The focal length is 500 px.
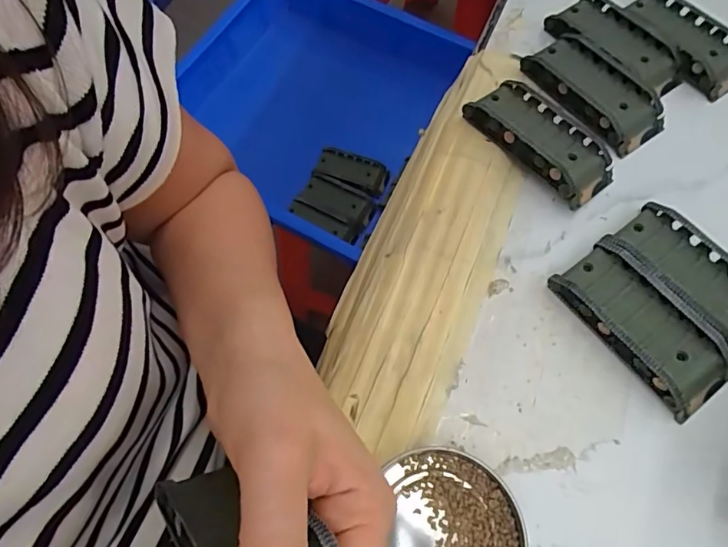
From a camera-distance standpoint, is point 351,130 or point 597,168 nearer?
point 597,168

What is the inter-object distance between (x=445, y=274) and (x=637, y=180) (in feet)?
0.493

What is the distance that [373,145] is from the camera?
0.867 metres

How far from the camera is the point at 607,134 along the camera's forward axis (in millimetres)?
332

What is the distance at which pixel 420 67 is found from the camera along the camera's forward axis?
2.458 ft

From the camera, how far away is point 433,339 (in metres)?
0.280

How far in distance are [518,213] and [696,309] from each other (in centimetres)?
11.0

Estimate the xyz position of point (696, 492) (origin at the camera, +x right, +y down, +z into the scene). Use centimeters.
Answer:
(16.7, 11.0, 25.4)

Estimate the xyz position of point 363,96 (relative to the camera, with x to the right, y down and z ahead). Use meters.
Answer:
(-0.001, -0.288, 0.822)

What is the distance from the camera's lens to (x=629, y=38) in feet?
1.198

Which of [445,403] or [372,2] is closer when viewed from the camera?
[445,403]

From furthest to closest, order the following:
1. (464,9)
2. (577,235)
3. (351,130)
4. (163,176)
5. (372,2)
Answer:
(464,9)
(351,130)
(372,2)
(577,235)
(163,176)

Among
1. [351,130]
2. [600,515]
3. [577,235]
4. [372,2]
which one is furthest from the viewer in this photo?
[351,130]

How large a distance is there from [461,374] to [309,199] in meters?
0.426

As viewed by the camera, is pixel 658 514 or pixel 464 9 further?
pixel 464 9

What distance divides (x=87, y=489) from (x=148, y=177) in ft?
0.522

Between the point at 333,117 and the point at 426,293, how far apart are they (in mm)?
638

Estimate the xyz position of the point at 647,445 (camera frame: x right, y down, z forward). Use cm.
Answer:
(14.7, 8.9, 26.2)

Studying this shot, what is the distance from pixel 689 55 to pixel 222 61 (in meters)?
0.599

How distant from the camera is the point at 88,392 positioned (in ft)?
0.700

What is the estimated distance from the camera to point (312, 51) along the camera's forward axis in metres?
0.795

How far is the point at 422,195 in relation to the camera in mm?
322

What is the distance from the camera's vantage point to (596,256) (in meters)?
0.295
